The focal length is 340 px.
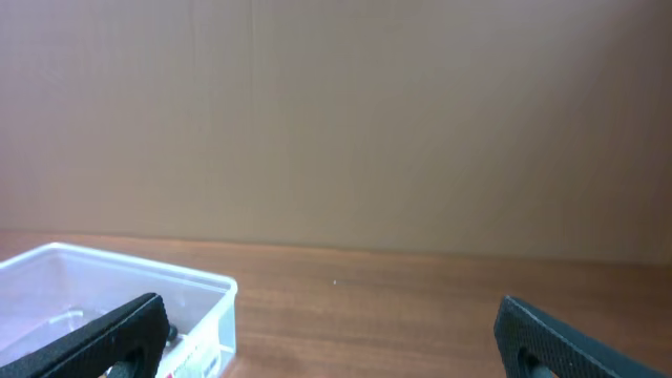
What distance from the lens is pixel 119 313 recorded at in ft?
0.25

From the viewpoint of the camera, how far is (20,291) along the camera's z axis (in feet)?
1.43

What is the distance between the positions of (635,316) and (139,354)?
628mm

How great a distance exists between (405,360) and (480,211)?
30.9 centimetres

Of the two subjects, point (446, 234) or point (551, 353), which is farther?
point (446, 234)

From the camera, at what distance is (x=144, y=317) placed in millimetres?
83

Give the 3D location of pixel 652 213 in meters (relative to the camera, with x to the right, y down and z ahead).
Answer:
(0.536, 0.044, 0.566)

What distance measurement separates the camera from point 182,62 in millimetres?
570

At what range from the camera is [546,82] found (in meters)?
0.52

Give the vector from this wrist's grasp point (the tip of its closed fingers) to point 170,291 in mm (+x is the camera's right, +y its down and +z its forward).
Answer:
(-201, 94, 325)

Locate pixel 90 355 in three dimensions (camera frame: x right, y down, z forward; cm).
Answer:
(-4.7, 3.3, 6.6)

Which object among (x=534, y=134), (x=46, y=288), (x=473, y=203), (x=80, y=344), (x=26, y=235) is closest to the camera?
(x=80, y=344)

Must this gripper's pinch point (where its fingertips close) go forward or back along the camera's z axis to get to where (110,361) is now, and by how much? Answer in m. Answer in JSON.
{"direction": "back", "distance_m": 0.023}

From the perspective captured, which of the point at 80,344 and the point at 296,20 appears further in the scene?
the point at 296,20

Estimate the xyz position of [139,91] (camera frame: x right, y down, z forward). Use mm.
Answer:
(-343, -170, 598)

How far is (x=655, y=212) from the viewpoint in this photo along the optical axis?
56.5 centimetres

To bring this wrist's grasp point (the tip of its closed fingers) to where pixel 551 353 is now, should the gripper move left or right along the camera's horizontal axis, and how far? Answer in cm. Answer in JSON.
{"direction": "right", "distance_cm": 4.7}

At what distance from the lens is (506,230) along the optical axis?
606mm

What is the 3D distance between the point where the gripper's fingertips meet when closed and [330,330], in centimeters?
38.7

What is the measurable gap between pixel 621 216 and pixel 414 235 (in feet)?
1.14

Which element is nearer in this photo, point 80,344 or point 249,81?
point 80,344

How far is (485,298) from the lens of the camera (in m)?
0.51

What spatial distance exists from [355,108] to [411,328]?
0.34 metres

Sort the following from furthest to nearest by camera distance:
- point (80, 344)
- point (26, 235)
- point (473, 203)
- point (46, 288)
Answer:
1. point (26, 235)
2. point (473, 203)
3. point (46, 288)
4. point (80, 344)

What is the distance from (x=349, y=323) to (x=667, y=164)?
56.1cm

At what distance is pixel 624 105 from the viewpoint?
0.52m

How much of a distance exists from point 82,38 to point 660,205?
39.98 inches
